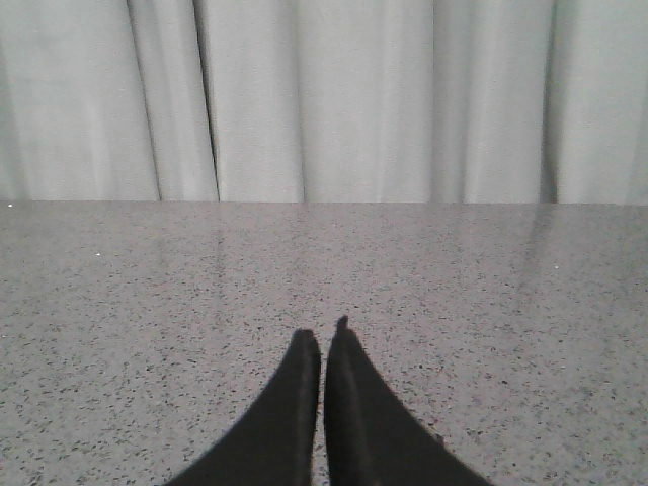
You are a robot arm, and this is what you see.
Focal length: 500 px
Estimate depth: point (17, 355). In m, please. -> 0.306
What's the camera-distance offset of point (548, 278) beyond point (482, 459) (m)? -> 0.181
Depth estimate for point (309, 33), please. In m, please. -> 0.593
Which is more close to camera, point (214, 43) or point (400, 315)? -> point (400, 315)
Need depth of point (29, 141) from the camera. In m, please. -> 0.608
